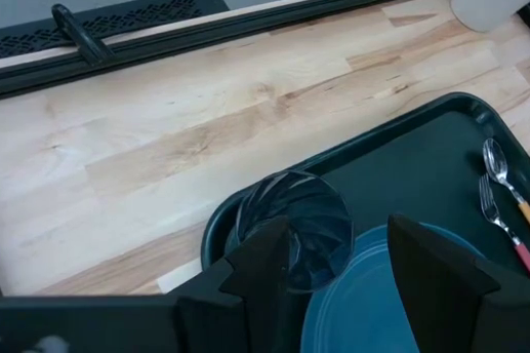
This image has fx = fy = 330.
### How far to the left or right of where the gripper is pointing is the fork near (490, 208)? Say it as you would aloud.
Right by twenty-three centimetres

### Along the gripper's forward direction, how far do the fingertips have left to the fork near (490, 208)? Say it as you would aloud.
Thirty centimetres

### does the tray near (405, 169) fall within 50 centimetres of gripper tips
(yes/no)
Yes

